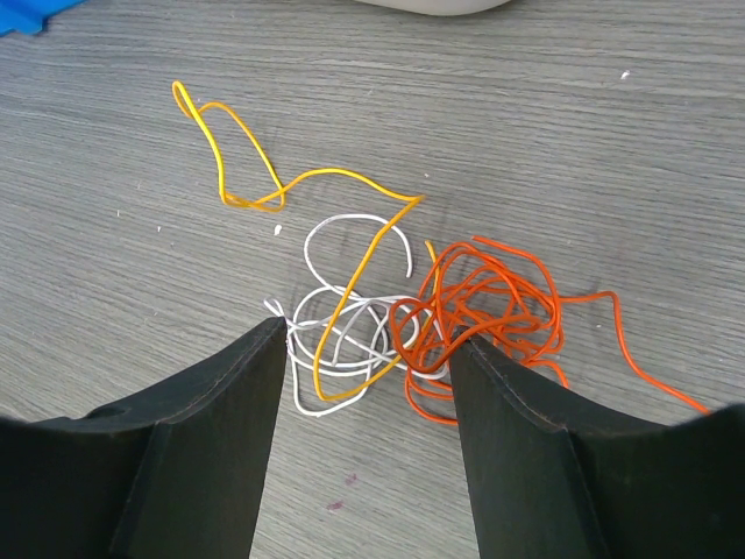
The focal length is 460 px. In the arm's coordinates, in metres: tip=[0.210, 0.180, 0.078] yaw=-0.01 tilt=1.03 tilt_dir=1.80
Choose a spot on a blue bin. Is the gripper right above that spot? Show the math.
Blue bin: at (29, 20)
Where the gripper would land: (415, 333)
Error right in the picture ≈ -0.258 m
Error up in the picture ≈ 0.202 m
Picture right, in the arm's axes = (cos(yaw), sin(yaw)) = (cos(-0.01), sin(-0.01)) = (1.000, -0.010)
Picture up, in the arm's axes = (-sin(yaw), cos(yaw)) = (0.010, 1.000)
Move = error right * picture right + error up * picture up = -0.258 * (1.000, -0.010) + 0.202 * (0.010, 1.000) = (-0.256, 0.205) m
New position = tip + move = (0.210, 0.180) + (-0.256, 0.205) = (-0.046, 0.385) m
Distance to move = sqrt((-0.256)^2 + 0.205^2) = 0.328 m
Lined up (within 0.02 m)? 0.328 >= 0.02, so no
